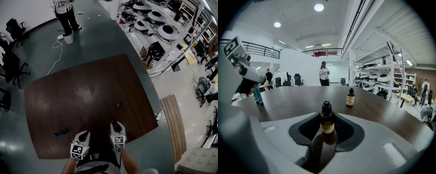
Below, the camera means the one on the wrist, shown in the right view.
- Looking at this photo, would you say the small amber bottle near 327,119 is nearer to the camera than the tabletop near 296,98?
(A) Yes (B) No
- A
- i need the depth for the point at 326,82
(A) 1.37 metres (B) 0.88 metres (C) 2.14 metres
- C
- Work out how far the tabletop near 296,98 is from the small amber bottle near 327,119.
(A) 0.28 metres (B) 0.45 metres
- A
- How far away from the viewer does the point at 371,81 sit?
(A) 0.69 metres (B) 1.11 metres
- B
- Figure out whether the point at 302,48 or the point at 307,112 is nearer the camera.
(A) the point at 302,48 (B) the point at 307,112
- B
- Can you tell how far the point at 317,59 is from the camera?
(A) 0.91 metres (B) 0.48 metres (C) 3.30 metres (D) 1.74 metres
- C
- the point at 316,41 or the point at 304,54 nearer to camera
(A) the point at 304,54 (B) the point at 316,41
- A
